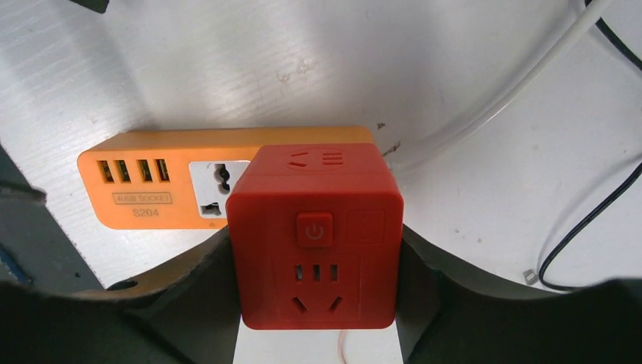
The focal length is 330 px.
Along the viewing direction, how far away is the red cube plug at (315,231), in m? Approximately 0.100 m.
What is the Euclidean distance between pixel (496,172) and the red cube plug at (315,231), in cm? Approximately 14.1 cm.
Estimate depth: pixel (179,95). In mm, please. Close to 188 mm.
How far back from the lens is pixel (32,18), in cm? Its depth is about 17.9 cm.
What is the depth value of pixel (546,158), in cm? It's 18.5 cm away.
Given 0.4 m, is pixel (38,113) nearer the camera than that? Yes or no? yes
